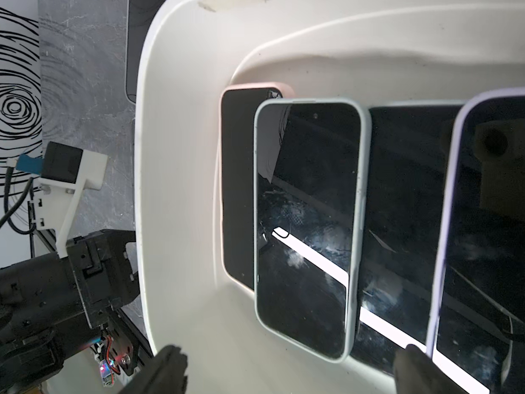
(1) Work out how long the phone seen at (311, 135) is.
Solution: 0.148 m
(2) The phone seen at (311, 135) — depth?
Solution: 0.163 m
